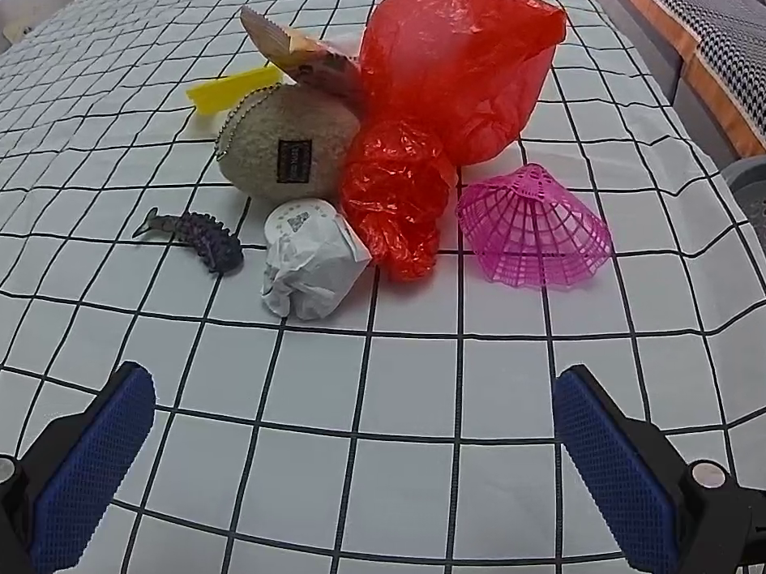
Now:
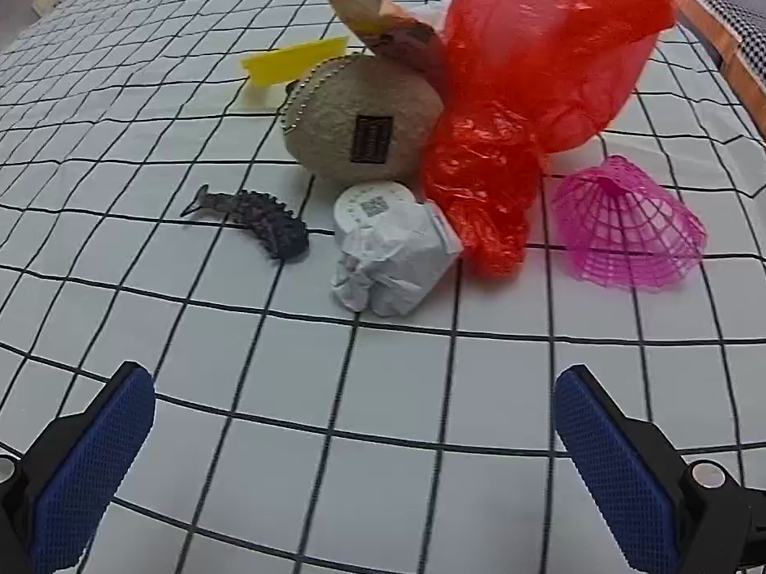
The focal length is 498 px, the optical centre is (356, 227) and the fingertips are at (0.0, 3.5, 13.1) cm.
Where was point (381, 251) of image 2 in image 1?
[295, 262]
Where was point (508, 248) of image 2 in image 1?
[418, 255]
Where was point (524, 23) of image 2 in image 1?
[422, 48]
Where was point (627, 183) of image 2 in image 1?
[534, 189]
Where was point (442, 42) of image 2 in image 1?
[357, 68]
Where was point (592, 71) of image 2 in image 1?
[495, 87]
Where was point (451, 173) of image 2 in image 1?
[364, 189]
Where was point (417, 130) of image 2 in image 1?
[336, 151]
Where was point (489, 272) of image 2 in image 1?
[400, 278]
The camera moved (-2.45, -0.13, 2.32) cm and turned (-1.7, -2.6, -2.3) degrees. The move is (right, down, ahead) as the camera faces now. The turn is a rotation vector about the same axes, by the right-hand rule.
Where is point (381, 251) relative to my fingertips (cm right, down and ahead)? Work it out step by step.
In image 1: (295, 262)
Lens distortion: small
With the camera's turn undone = (295, 262) rotated by (1.7, 2.6, 2.3) degrees = (317, 245)
Parallax in x = 317 - 381 = -64 px
Pixels from centre = 317 - 356 = -39 px
Depth = (focal length × move right - pixels from centre × move ahead) / parallax = (498 × (-2.45) - (-39) × 2.32) / (-64) = (-1220.1 - (-90.48)) / (-64) = -1129.62 / (-64) = 17.7 cm
Right of the camera = (x - centre x) × depth / focal length = (381 - 356) × 17.7 / 498 = 0.9 cm
Down from the camera = (y - centre y) × depth / focal length = (251 - 227) × 17.7 / 498 = 0.9 cm
From the fingertips = (right, down, depth) - fingertips = (0.9, 0.9, 17.7) - (0.0, 3.5, 13.1) = (0.9, -2.6, 4.6) cm
Would closing now pinch that exact spot? no
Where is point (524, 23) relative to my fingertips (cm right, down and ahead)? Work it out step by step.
In image 1: (422, 48)
Lens distortion: too large to triangulate
Depth ≈ 17.6 cm
Right of the camera ≈ 6.6 cm
Down from the camera ≈ -8.0 cm
From the fingertips = (right, down, depth) - fingertips = (6.6, -8.0, 17.6) - (0.0, 3.5, 13.1) = (6.6, -11.5, 4.5) cm
Would closing now pinch that exact spot? no
